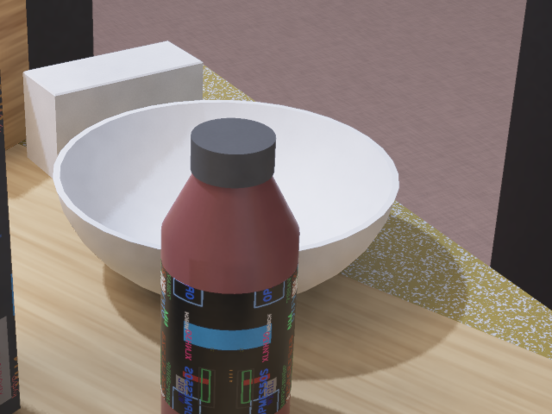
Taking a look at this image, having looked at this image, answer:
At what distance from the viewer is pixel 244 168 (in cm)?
45.5

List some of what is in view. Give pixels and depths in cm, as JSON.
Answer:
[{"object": "bottle", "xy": [228, 279], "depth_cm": 46.4}]

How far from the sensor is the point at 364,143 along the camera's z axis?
63.8 cm

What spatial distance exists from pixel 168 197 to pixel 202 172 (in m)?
0.20

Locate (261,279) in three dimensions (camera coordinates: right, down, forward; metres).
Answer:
(-0.005, 0.025, 0.467)

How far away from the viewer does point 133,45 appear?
2.59 meters

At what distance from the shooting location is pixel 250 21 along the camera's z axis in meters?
2.73

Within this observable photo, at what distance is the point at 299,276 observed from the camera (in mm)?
555

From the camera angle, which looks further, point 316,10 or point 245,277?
point 316,10

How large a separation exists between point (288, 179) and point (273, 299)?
7.70 inches

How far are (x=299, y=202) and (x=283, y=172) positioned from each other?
0.02 meters

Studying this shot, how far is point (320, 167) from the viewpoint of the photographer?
658 millimetres

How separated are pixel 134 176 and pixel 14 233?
6.4 cm

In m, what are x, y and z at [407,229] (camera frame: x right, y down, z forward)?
(0.066, 0.011, 0.664)

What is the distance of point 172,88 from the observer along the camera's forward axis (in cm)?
70.8

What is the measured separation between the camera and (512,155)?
3.438ft

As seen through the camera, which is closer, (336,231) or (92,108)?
(336,231)

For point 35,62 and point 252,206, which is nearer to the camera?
point 252,206
